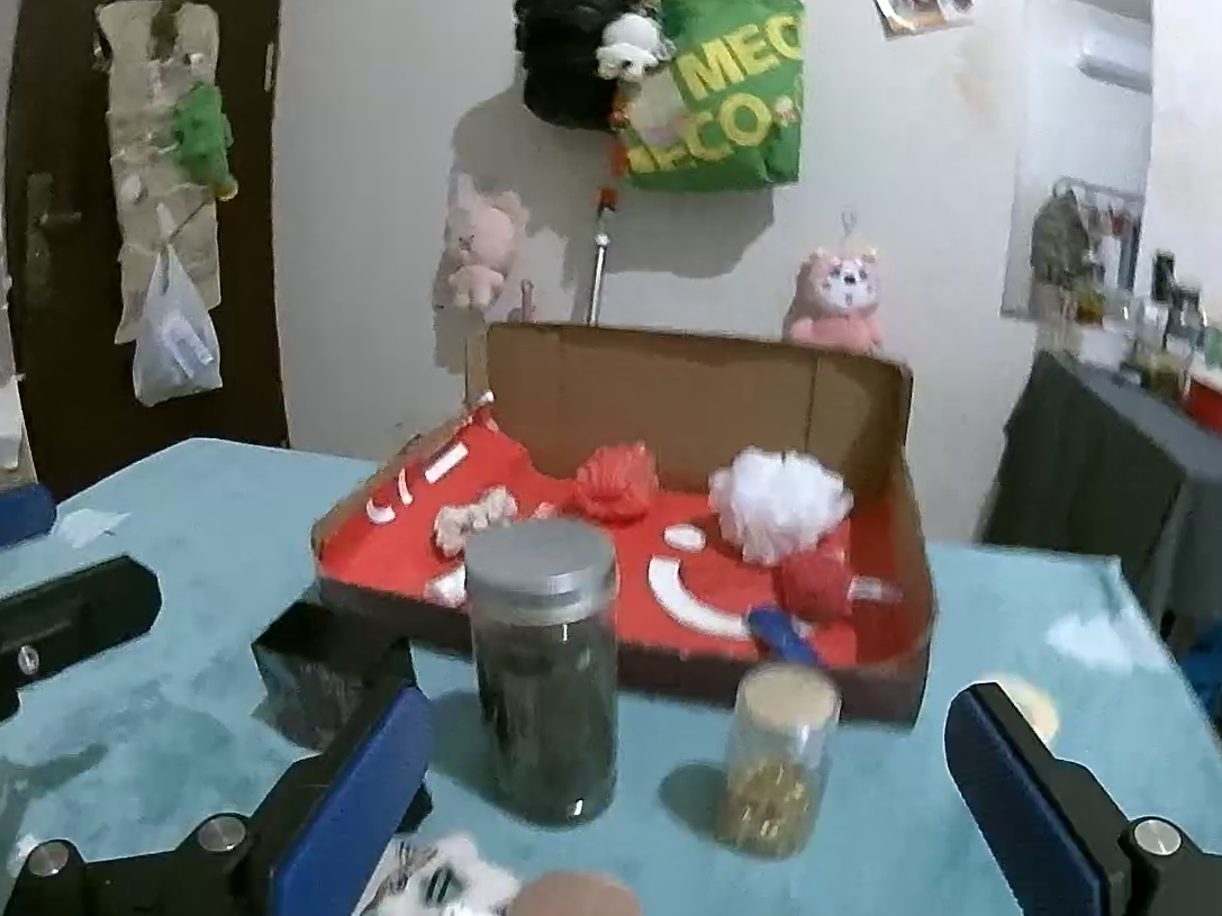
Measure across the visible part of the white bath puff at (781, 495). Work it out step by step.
Actual size ≈ 8.7 cm
Endpoints: (726, 538), (822, 465)
Size in pixels = sqrt((822 - 726)^2 + (538 - 465)^2) = 121 px
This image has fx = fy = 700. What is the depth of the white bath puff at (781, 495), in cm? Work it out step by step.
Depth = focal length * actual size / size in pixels = 700 * 8.7 / 121 = 50.3 cm
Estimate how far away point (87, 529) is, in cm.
45.4
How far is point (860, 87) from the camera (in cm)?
114.7
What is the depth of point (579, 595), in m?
0.23
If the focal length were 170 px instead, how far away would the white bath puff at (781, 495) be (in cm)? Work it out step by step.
Depth = focal length * actual size / size in pixels = 170 * 8.7 / 121 = 12.2 cm
